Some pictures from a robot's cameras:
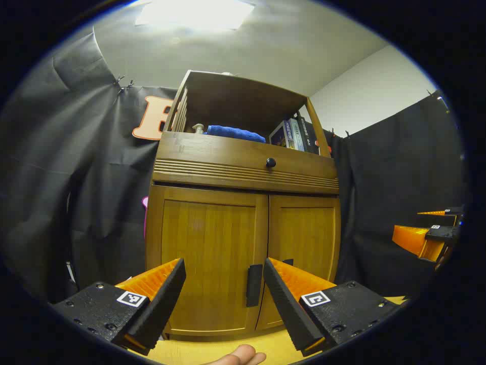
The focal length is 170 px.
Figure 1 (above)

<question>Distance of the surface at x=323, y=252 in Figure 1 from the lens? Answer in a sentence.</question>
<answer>The distance between the lens and the surface at x=323, y=252 in Figure 1 is 0.395 m.</answer>
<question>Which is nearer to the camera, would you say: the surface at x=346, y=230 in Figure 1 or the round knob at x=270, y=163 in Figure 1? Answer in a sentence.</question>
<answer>Of the surface at x=346, y=230 in Figure 1 and the round knob at x=270, y=163 in Figure 1, the shallower in depth is the round knob at x=270, y=163 in Figure 1.</answer>
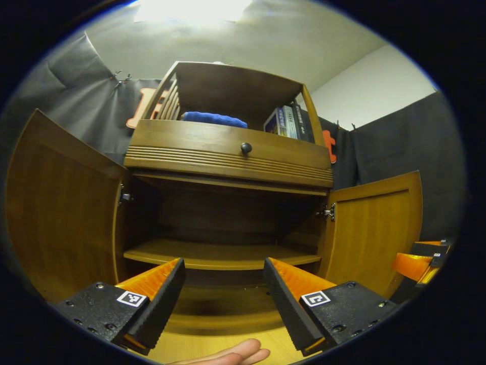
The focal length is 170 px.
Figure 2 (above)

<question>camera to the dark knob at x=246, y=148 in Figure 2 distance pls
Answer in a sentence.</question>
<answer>Measured from the camera, the dark knob at x=246, y=148 in Figure 2 is 0.347 m away.</answer>
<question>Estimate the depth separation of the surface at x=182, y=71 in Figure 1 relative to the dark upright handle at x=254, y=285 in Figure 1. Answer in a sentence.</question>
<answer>Behind the dark upright handle at x=254, y=285 in Figure 1, at a greater camera distance, sits the surface at x=182, y=71 in Figure 1, by 1.106 m.</answer>
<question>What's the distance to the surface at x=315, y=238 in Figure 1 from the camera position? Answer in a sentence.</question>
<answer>The surface at x=315, y=238 in Figure 1 sits 0.398 m from the camera.</answer>
